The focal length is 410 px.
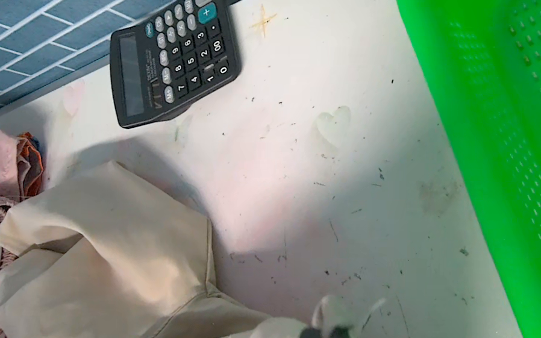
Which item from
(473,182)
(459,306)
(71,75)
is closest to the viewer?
(473,182)

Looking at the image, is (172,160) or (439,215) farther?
(172,160)

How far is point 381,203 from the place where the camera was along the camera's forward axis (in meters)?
0.308

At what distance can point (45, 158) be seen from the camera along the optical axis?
616 mm

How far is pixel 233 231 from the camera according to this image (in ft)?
1.291

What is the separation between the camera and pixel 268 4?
39.5 cm

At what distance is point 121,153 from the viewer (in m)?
0.511

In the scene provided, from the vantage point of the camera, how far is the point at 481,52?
9.54 inches

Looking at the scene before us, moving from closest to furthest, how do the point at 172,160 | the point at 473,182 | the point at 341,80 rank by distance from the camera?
the point at 473,182 < the point at 341,80 < the point at 172,160

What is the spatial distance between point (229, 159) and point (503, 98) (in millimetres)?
251

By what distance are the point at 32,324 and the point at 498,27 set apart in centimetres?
40.9

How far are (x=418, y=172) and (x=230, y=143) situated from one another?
0.619 ft

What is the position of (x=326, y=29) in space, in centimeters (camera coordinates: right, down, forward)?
(5.2, -11.7, 35.1)

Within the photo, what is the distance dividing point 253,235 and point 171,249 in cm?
7.1

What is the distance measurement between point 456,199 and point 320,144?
0.386 ft

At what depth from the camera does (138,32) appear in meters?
0.467

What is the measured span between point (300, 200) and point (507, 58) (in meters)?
0.191

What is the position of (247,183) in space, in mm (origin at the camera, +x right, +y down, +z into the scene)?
(-18, 11, 389)

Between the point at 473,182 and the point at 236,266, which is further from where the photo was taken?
the point at 236,266

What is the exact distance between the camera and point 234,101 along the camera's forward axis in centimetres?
41.0

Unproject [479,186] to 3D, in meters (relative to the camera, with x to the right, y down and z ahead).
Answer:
(0.097, 0.007, 0.180)

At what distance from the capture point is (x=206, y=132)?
42.9 centimetres
